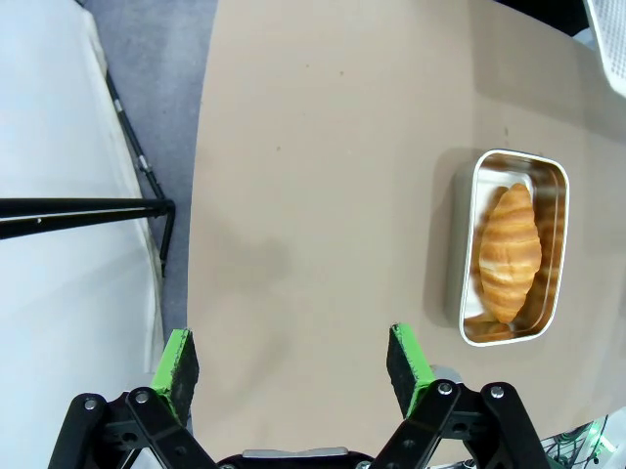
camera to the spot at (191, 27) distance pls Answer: Looking through the camera, the spot at (191, 27) is about 105.8 cm away.
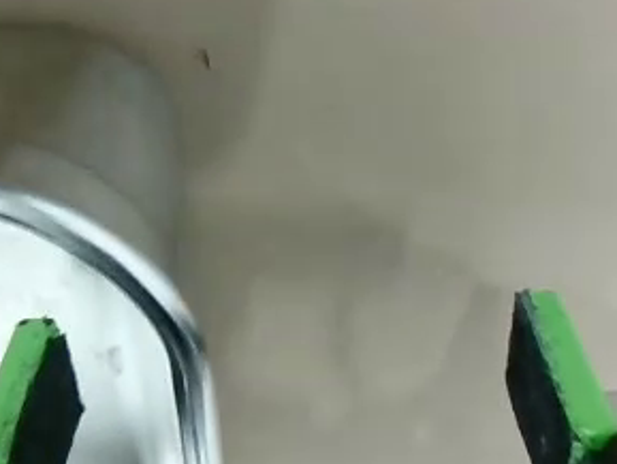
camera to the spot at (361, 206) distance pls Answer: Looking through the camera, the spot at (361, 206) is about 14.4 cm away.
